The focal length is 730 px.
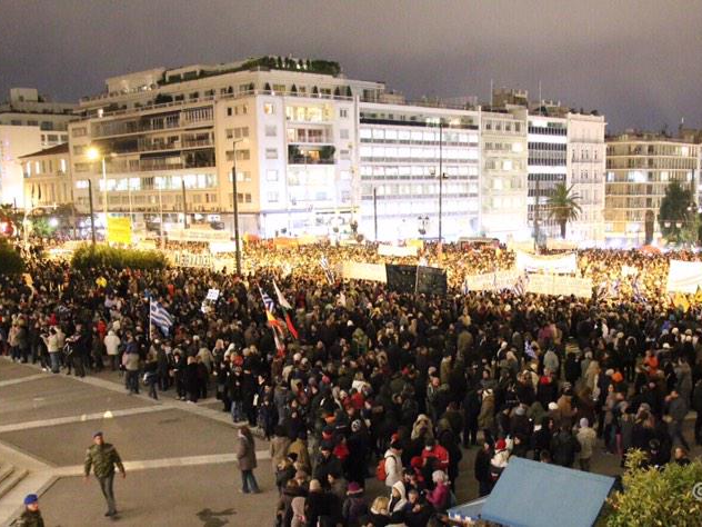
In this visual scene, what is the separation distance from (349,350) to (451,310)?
4.93 m

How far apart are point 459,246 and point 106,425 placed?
32.2 meters

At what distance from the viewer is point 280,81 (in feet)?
237

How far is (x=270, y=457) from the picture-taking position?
491 inches

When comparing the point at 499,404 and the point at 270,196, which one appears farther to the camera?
the point at 270,196

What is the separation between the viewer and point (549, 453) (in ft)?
33.6

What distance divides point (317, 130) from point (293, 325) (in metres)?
54.7

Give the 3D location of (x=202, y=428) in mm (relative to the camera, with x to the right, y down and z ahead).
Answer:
(-2899, 3237, 14545)

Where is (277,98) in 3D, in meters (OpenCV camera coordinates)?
(-6.98, -15.68, 70.02)

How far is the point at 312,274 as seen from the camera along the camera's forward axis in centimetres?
3166

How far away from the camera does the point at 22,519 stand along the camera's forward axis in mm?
8680

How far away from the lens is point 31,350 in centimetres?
2123

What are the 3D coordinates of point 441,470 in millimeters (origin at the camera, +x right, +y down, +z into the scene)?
(1141, 2605, 9145)

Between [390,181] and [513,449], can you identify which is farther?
[390,181]

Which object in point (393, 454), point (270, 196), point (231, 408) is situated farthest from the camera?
point (270, 196)

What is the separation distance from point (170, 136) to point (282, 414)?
223 ft

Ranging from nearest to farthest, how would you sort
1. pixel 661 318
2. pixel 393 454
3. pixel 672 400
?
1. pixel 393 454
2. pixel 672 400
3. pixel 661 318

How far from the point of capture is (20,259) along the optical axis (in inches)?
1354

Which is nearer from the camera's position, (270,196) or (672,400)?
(672,400)

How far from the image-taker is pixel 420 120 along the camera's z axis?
261 ft

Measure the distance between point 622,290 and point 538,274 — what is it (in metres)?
3.22

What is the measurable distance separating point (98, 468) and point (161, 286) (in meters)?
17.2

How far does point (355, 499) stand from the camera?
8.84 m
